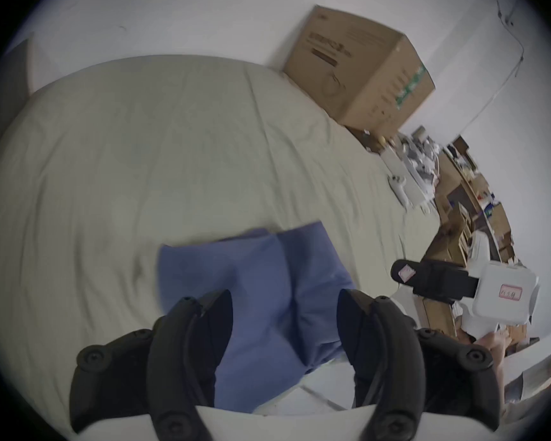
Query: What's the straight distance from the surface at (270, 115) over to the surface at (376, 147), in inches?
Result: Around 21.6 in, point to point.
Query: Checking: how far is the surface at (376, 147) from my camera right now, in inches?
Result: Estimated at 28.1 in.
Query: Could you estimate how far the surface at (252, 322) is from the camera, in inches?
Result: Somewhere near 7.6 in.
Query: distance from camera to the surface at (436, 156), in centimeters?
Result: 93.9 cm from the camera.
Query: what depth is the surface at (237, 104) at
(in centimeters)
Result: It's 42.8 cm away.
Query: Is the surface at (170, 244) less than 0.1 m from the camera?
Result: No.
